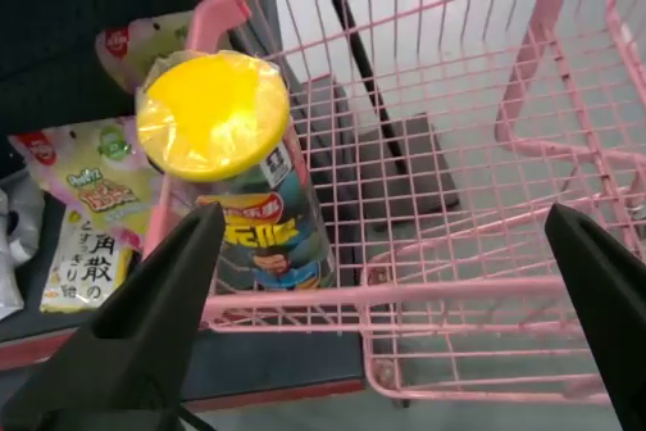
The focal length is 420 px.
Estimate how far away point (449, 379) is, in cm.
84.8
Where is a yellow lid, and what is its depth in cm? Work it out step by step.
Pixel: (214, 108)
Endpoints: (144, 150), (282, 82)
Span in pixels = sqrt((282 - 144)^2 + (150 - 82)^2) = 154 px
Real span: about 7.0 cm
Depth = focal length * real span / span in pixels = 420 * 7.0 / 154 = 19.1 cm
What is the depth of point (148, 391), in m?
0.078
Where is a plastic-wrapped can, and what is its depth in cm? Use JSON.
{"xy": [217, 135], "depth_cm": 18.7}
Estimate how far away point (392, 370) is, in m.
0.821
